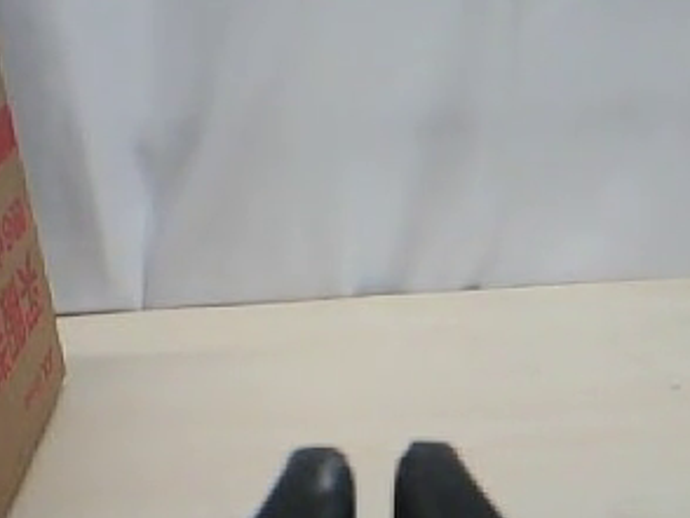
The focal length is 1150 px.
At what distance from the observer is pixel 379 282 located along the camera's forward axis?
27.95 inches

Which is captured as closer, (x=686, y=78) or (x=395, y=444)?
(x=395, y=444)

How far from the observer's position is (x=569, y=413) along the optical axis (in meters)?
0.572

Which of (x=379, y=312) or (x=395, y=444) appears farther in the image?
(x=379, y=312)

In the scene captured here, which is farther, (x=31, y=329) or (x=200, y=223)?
(x=200, y=223)

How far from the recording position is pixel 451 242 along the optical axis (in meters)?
0.704

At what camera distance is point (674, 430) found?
0.557m

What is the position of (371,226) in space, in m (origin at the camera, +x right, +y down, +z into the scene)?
(0.016, -0.020, 0.694)

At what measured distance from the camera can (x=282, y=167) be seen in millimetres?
672

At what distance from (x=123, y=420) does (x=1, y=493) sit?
0.309 ft

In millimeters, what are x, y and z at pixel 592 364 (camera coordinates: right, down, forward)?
(133, 57, 621)

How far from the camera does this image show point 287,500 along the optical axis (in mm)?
102

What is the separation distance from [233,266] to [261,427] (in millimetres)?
153

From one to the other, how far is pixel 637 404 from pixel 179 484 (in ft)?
0.757

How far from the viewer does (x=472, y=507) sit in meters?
0.101

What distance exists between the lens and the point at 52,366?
22.93 inches

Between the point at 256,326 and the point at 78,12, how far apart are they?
7.90 inches

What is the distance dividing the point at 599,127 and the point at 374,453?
25.8cm

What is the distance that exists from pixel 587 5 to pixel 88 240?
1.028 ft

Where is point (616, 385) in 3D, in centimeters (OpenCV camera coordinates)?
(14.0, 6.6, 59.9)

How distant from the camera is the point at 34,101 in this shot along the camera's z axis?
0.628 meters
